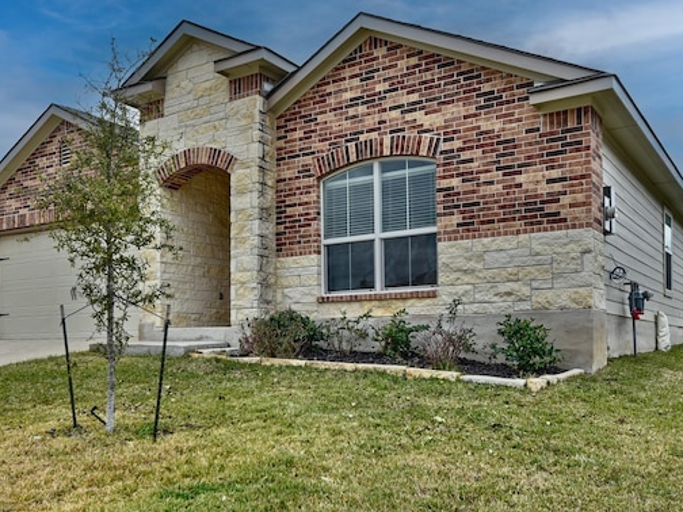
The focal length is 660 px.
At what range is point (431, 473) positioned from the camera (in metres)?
4.19

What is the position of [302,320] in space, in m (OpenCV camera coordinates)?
(-0.57, 0.94, 9.58)

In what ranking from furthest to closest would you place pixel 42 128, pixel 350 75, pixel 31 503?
pixel 42 128
pixel 350 75
pixel 31 503

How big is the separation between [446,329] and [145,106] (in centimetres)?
670

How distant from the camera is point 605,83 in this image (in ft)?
26.6

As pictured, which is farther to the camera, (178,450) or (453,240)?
(453,240)

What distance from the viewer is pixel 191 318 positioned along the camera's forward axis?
1189 centimetres

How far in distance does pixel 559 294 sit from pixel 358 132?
371 cm

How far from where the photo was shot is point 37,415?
601 cm

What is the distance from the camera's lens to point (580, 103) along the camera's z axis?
331 inches

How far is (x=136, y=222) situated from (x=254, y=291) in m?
4.79

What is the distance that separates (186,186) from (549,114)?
6.34 meters

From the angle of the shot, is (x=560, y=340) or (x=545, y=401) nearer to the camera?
(x=545, y=401)

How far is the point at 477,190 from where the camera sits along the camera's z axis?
893 cm

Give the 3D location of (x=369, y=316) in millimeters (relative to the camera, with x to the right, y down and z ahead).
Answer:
(394, 861, 9386)

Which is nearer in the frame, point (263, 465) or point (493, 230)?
point (263, 465)

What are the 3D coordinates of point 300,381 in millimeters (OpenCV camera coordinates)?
(-464, 1403, 7318)

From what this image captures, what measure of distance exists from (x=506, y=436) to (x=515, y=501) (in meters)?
1.34

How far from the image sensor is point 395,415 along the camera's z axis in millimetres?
5642

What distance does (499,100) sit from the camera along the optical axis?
29.2ft

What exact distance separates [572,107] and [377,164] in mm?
2753

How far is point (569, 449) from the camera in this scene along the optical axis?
4.84 meters

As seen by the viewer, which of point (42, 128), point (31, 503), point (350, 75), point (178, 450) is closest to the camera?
point (31, 503)
